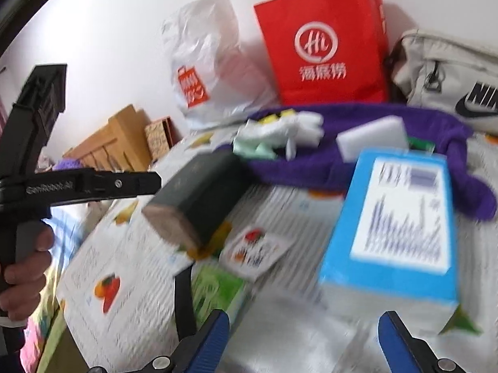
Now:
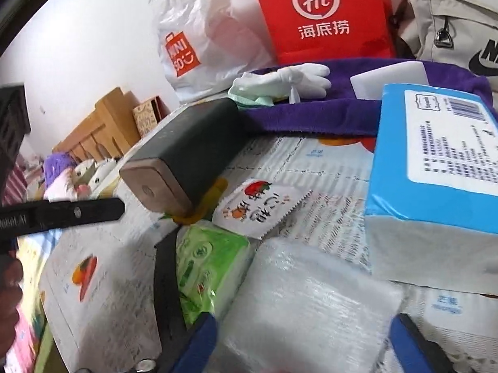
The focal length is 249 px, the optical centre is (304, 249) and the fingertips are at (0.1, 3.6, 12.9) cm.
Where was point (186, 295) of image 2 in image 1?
[199, 320]
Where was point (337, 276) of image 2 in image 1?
[307, 315]
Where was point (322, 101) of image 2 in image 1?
[312, 158]
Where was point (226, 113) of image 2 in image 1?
[231, 166]
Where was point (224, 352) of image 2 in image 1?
[228, 360]
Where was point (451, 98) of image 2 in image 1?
[414, 167]
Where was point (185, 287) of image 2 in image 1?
[198, 314]
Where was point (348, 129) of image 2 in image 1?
[332, 185]
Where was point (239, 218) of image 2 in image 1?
[240, 261]
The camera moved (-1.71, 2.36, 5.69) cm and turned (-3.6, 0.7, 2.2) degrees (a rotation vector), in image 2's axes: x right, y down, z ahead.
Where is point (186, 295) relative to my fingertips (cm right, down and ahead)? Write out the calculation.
Match in image 1: (199, 320)
Lens distortion: too large to triangulate
Estimated depth ≈ 13.0 cm
Right of the camera ≈ -6.8 cm
Down from the camera ≈ 2.7 cm
From the fingertips = (right, down, depth) − fingertips = (-6.8, 2.7, 13.0) − (0.1, 3.6, 12.9) = (-6.9, -0.9, 0.1) cm
Between the fingers? no
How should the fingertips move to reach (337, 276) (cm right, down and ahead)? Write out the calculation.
Match in image 1: (307, 315)
Lens distortion: small
Corrected for the turn = (307, 315) rotated by (3.6, -0.7, -2.2) degrees = (306, 298)
Disparity in x = 306 − 337 = -31 px
Pixels from centre = 306 − 304 = 2 px
Depth = (focal length × move right − pixels from centre × move ahead) / disparity = (249 × (-1.71) − 2 × 5.69) / (-31) = (-425.79 − 11.38) / (-31) = -437.17 / (-31) = 14.1 cm
Right of the camera = (x − centre x) × depth / focal length = (337 − 304) × 14.1 / 249 = 1.9 cm
Down from the camera = (y − centre y) × depth / focal length = (276 − 249) × 14.1 / 249 = 1.5 cm
From the fingertips = (right, down, depth) − fingertips = (1.9, 1.5, 14.1) − (0.1, 3.6, 12.9) = (1.8, -2.1, 1.2) cm
Between the fingers? no
